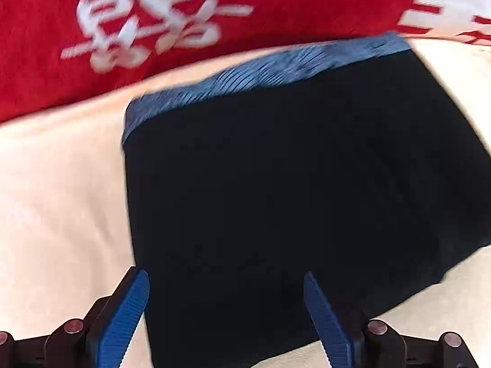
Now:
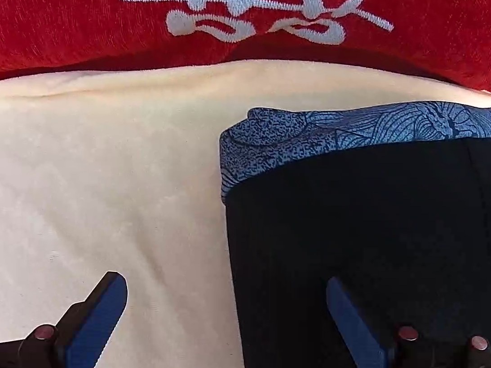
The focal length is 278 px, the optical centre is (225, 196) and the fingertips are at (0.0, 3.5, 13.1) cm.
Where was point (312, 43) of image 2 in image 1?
[200, 47]
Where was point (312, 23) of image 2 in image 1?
[186, 34]
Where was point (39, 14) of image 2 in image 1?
[16, 74]
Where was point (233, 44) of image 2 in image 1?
[141, 67]
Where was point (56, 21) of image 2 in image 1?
[27, 77]
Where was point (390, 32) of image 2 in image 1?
[254, 15]
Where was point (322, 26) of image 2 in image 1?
[198, 33]
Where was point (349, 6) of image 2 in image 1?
[208, 9]
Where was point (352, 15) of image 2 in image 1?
[216, 15]
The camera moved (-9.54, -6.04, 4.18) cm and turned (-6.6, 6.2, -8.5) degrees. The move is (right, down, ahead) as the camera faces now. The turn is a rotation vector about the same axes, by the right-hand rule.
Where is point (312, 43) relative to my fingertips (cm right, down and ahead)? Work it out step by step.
In image 1: (200, 47)
Lens distortion: too large to triangulate
Depth ~ 18.2 cm
Right of the camera ~ 6.7 cm
Down from the camera ~ -11.8 cm
Offset = (right, down, depth) - fingertips = (6.7, -11.8, 18.2) - (0.0, 3.5, 13.1) = (6.7, -15.3, 5.1) cm
Would closing now pinch that exact spot? no
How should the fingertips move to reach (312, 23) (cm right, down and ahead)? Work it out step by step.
In image 1: (186, 34)
Lens distortion: too large to triangulate
Depth ~ 16.1 cm
Right of the camera ~ 6.2 cm
Down from the camera ~ -12.3 cm
Offset = (right, down, depth) - fingertips = (6.2, -12.3, 16.1) - (0.0, 3.5, 13.1) = (6.2, -15.8, 3.0) cm
Would closing now pinch that exact spot? no
